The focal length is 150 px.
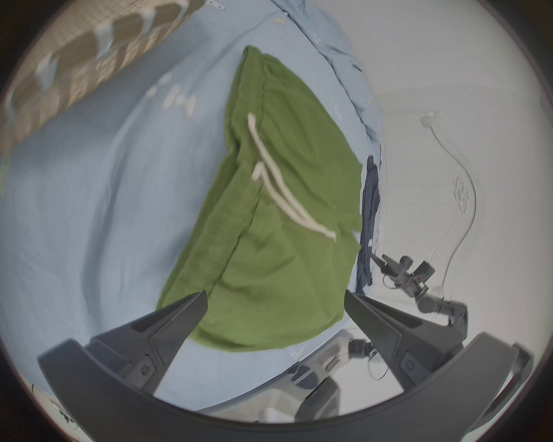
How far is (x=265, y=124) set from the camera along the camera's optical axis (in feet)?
0.461

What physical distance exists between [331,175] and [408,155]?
1056 millimetres

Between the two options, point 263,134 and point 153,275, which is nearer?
point 153,275

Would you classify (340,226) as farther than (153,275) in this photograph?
Yes

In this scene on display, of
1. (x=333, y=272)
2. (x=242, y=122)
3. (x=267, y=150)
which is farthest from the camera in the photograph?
(x=333, y=272)

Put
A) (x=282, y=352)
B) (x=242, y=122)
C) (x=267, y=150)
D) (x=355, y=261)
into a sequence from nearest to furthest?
(x=242, y=122) → (x=267, y=150) → (x=282, y=352) → (x=355, y=261)

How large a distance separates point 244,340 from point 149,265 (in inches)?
4.78

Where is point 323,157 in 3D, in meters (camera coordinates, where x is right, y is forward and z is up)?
(0.078, 0.229, 0.105)

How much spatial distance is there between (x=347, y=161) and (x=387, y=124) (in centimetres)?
115.9

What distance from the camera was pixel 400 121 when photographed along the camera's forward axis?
0.848 meters

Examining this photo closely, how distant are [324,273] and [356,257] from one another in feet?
0.884

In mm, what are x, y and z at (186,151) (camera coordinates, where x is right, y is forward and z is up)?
(-81, 114, 63)

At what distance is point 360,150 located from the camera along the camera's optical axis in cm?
51.1

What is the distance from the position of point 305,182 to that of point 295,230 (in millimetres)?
68

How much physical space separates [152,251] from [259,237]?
0.094m

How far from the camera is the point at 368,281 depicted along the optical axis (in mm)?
625

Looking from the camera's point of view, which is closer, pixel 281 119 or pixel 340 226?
pixel 281 119

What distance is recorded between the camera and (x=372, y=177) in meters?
0.588

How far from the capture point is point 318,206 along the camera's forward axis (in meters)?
0.233

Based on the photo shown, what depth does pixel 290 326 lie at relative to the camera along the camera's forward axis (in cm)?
17.6

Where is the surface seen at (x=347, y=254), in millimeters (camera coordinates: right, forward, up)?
(196, 380, -91)

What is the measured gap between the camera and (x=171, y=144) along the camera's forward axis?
0.104m

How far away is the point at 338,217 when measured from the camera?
28.6 centimetres
